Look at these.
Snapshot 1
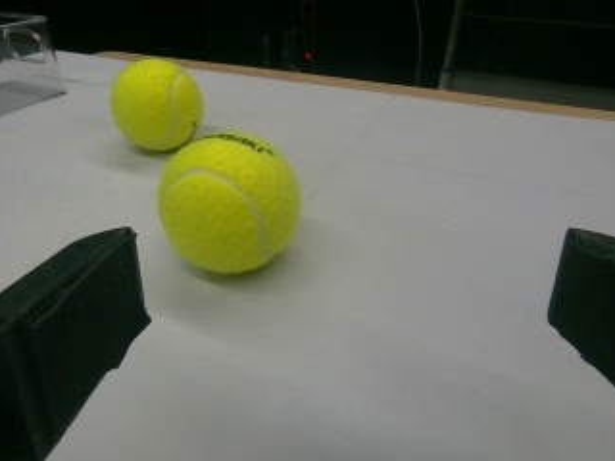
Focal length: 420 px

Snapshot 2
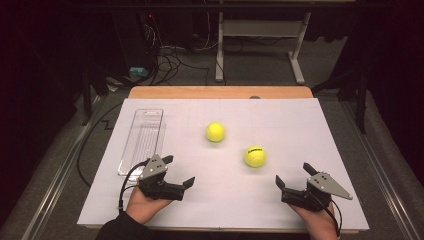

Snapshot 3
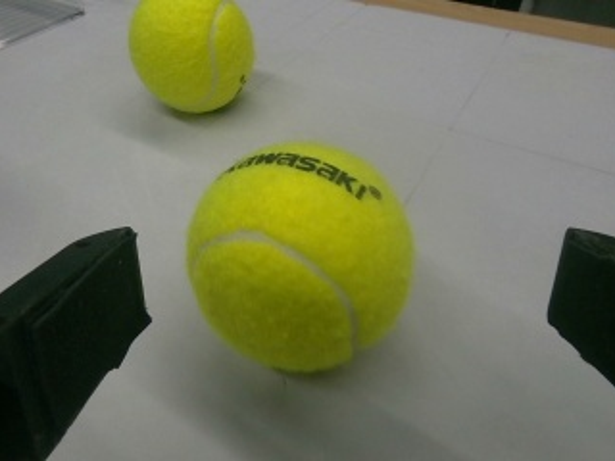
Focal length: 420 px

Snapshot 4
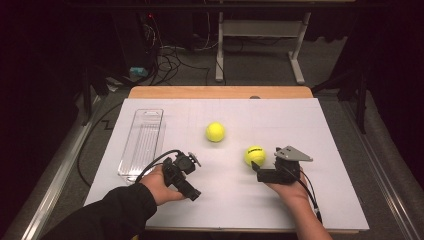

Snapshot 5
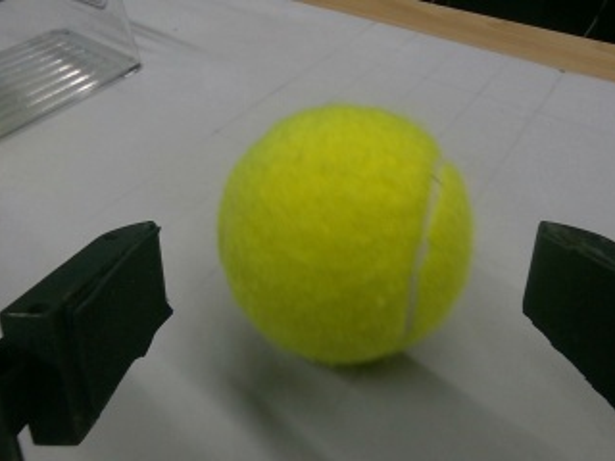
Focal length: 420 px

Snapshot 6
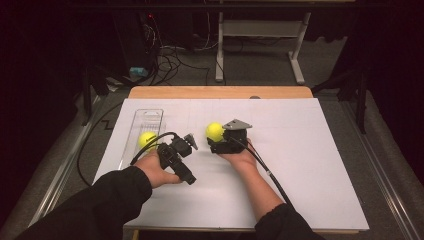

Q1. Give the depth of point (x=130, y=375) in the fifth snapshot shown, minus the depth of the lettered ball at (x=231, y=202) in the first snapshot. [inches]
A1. -1.9 in

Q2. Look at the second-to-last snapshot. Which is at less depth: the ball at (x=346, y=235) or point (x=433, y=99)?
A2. the ball at (x=346, y=235)

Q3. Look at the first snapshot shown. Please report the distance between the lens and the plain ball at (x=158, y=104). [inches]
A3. 11.2 in

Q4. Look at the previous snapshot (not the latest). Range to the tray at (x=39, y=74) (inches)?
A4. 9.6 in

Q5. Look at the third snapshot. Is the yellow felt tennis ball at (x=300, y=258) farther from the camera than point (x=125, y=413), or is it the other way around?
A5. point (x=125, y=413)

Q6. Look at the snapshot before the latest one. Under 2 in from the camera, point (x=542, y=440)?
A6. no

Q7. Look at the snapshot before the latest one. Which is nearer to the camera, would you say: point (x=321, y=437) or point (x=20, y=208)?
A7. point (x=321, y=437)

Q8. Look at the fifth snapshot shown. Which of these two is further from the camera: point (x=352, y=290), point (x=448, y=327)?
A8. point (x=448, y=327)

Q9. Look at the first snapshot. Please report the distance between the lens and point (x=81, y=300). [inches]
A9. 2.7 in

